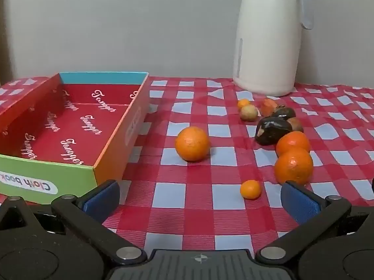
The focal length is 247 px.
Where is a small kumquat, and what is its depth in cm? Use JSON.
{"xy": [250, 189], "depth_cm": 22.3}
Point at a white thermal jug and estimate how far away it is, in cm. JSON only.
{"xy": [268, 27], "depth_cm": 40.0}
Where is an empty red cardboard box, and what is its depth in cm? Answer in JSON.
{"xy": [37, 133], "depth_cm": 30.3}
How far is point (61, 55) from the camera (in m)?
0.561
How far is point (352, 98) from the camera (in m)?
0.481
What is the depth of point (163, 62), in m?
0.577
